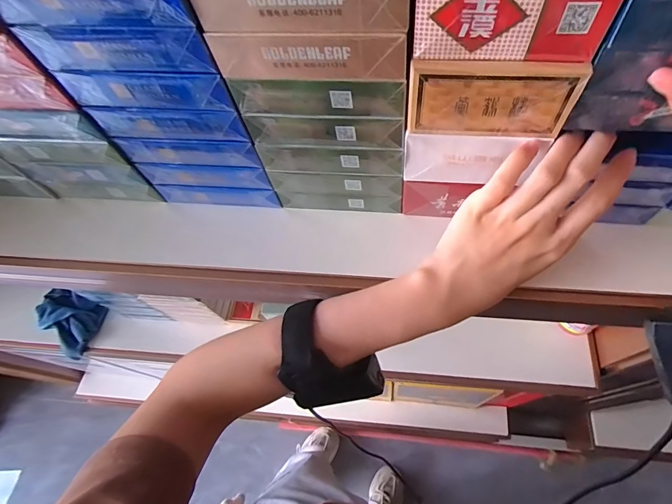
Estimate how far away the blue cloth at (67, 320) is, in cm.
67.5
